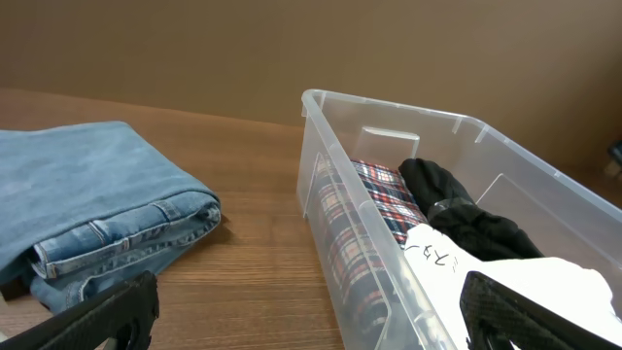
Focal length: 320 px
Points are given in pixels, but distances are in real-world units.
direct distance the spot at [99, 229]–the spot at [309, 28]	43.6 centimeters.
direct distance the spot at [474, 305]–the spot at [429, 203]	29.6 centimeters.
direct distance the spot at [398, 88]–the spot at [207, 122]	36.5 centimeters.
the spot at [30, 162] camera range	30.3 centimeters.
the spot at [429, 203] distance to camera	36.9 centimeters.
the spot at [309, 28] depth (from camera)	52.9 centimeters.
